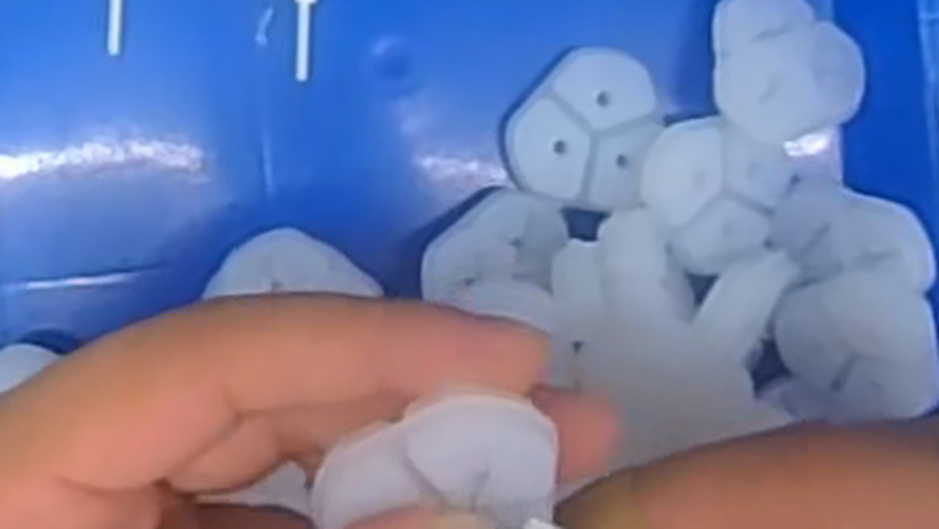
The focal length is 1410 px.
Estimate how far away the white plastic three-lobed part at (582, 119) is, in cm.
32.4
